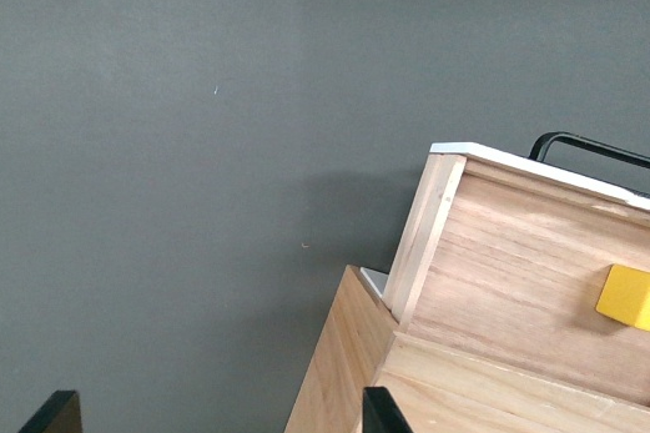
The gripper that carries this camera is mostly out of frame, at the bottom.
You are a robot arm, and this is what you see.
Q1. I want to touch the black handle at (579, 141). How should I move, in my own frame? I need it in cm. Number only. Positive means right and down and forward.
A1. 28.3, -12.1, 25.1

Q2. Along the approach direction, how far must the gripper still advance to reach the yellow block at (623, 301)? I need it in cm. Number only.
A2. 26.0

Q3. How far left or right of the fingertips is the yellow block at (623, 301)? I need it in cm. Number only. Use signs: + is right.
A3. 33.6

